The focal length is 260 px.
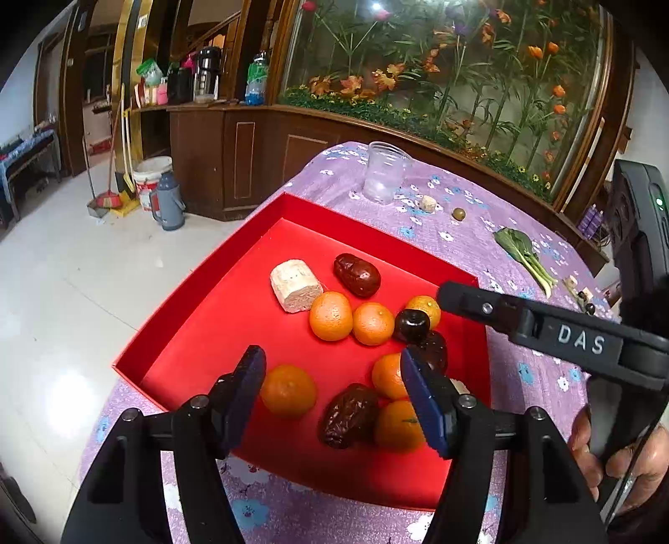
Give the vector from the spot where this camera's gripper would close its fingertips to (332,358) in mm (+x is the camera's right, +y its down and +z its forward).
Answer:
(-1, 21, 52)

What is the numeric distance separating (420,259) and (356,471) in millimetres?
211

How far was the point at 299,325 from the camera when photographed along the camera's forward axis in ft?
0.639

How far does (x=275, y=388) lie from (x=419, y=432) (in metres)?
0.089

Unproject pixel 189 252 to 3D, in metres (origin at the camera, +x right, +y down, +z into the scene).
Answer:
(-0.805, -0.162, 1.269)

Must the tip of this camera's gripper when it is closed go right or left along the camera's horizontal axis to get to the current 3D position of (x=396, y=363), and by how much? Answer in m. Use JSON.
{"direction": "right", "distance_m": 0.041}

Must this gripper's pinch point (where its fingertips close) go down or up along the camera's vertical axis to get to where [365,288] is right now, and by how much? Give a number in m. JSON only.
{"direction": "up", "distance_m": 0.029}

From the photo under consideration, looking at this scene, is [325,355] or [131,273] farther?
[131,273]

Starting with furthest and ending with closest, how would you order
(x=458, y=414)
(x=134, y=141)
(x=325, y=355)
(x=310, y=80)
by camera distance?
(x=134, y=141)
(x=310, y=80)
(x=325, y=355)
(x=458, y=414)

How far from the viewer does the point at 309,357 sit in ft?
0.585

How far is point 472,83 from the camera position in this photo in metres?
0.884

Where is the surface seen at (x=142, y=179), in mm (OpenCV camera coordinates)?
(-1242, -666, 1226)

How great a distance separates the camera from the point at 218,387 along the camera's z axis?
8.0 cm

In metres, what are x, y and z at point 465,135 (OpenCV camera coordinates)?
(0.708, -0.787, 1.089)

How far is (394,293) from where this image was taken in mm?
248

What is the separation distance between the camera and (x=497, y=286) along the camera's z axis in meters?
0.303

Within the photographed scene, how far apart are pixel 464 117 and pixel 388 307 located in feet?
4.487

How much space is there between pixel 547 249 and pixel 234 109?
4.772 feet

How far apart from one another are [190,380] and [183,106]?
4.982ft

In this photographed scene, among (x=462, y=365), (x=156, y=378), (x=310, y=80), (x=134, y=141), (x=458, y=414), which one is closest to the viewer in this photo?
(x=458, y=414)

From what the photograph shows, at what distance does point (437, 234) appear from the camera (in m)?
0.368

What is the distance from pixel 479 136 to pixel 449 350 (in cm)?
139.7

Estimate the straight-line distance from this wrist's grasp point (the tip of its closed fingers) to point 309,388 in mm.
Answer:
32

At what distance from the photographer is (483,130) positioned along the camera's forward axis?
104.8 cm

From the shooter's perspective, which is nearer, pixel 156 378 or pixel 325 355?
pixel 156 378

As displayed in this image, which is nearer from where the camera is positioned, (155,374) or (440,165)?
(155,374)

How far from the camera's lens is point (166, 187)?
117.7cm
